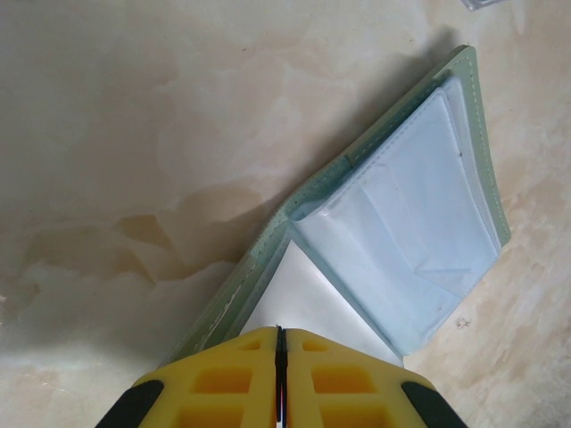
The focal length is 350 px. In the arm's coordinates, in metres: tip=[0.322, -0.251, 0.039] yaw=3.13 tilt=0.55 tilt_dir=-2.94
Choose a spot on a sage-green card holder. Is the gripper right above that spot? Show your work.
Sage-green card holder: pixel (354, 167)
Going straight down, the gripper lands at: (248, 306)
Offset right in the image ≈ 0.036 m
Offset up in the image ≈ 0.042 m
Image right, in the arm's axes = (cos(yaw), sin(yaw)) = (cos(3.13), sin(3.13)) = (-1.000, 0.012)
Image up, in the arm's axes = (-sin(yaw), cos(yaw)) = (-0.012, -1.000)
Move = offset right × image right + offset up × image up = 0.036 × (-1.000, 0.012) + 0.042 × (-0.012, -1.000) = (-0.037, -0.042) m
Target = tip + move = (0.322, -0.251) + (-0.037, -0.042) = (0.285, -0.293) m
Distance to move = √((-0.037)² + (-0.042)²) = 0.056 m
Lined up (within 0.02 m)? 0.056 ≥ 0.02, so no
